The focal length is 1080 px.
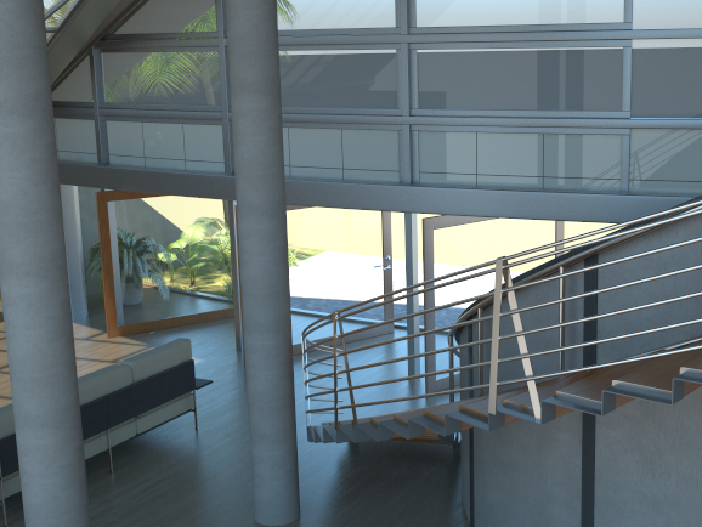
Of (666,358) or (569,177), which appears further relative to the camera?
(569,177)

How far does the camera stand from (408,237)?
12.2 meters

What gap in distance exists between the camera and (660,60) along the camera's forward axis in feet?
34.6

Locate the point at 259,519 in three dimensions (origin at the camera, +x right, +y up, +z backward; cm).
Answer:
(-74, -209, -885)

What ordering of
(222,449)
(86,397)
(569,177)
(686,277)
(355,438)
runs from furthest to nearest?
1. (569,177)
2. (222,449)
3. (86,397)
4. (355,438)
5. (686,277)

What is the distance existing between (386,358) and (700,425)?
7479 mm

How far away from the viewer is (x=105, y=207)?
14.4 metres

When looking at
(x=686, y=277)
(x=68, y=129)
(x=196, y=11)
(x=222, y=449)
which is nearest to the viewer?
(x=686, y=277)

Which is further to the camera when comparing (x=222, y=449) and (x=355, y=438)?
(x=222, y=449)

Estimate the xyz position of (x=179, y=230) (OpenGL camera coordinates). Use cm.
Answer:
(-234, 46, -1500)

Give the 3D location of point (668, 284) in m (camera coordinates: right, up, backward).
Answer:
(1.80, -0.12, -6.00)

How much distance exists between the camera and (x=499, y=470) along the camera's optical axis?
7773 mm

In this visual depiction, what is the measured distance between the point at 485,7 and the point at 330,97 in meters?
2.16

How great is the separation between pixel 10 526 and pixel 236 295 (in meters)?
5.19

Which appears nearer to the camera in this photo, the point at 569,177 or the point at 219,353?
the point at 569,177

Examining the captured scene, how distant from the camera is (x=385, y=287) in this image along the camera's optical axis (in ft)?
46.9

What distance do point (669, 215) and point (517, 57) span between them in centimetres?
565

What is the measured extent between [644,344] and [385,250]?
813cm

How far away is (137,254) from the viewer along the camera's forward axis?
1476cm

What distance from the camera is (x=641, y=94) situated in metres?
10.7

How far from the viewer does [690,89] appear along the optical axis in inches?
413

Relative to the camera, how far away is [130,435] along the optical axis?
34.0 feet

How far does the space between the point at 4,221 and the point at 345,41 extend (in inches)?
257
